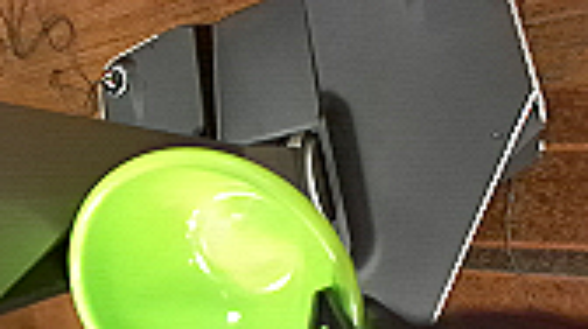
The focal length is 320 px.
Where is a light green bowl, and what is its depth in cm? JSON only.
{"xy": [211, 246], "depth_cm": 16.3}
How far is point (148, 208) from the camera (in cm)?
14.2
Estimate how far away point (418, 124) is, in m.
0.37
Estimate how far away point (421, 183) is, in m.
0.36
